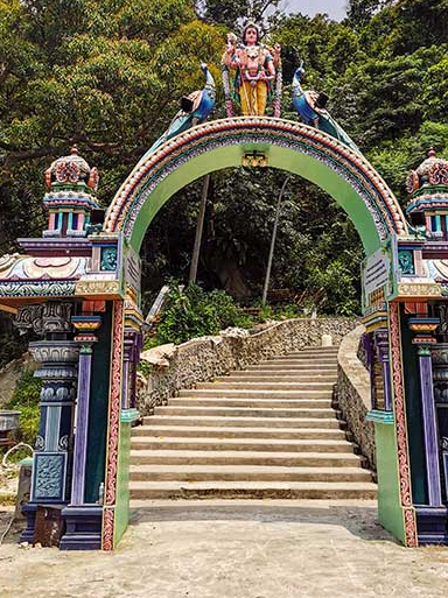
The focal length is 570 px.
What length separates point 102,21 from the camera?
13126mm

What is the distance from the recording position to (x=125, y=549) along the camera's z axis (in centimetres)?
483

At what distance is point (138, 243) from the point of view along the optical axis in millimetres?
5706

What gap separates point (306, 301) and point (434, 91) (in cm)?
1024

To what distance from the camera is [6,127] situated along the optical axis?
14.7 metres

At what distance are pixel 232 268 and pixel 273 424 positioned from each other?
1137cm

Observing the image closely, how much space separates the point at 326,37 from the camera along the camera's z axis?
29295 millimetres

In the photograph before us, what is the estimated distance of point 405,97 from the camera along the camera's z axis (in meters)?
22.9

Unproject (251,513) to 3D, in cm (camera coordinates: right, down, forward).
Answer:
(29, 225, 615)

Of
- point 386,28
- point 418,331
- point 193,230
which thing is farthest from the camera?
point 386,28

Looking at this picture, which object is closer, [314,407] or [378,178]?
[378,178]

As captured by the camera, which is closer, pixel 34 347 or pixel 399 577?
pixel 399 577

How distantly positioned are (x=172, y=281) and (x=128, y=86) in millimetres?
5217

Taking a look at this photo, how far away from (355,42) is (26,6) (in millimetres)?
19814

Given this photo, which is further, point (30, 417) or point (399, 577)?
point (30, 417)

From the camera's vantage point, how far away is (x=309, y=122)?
215 inches

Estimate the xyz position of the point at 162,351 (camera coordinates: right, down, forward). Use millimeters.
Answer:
(-1037, 885, 9852)

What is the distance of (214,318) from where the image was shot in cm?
1360

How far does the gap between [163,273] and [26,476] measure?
13263mm

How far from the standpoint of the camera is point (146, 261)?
60.7 feet

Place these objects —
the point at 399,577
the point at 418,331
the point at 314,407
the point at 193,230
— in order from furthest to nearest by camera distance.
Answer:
the point at 193,230, the point at 314,407, the point at 418,331, the point at 399,577

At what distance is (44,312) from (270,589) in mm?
2901

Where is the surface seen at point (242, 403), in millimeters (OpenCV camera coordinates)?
(299, 1705, 9449)
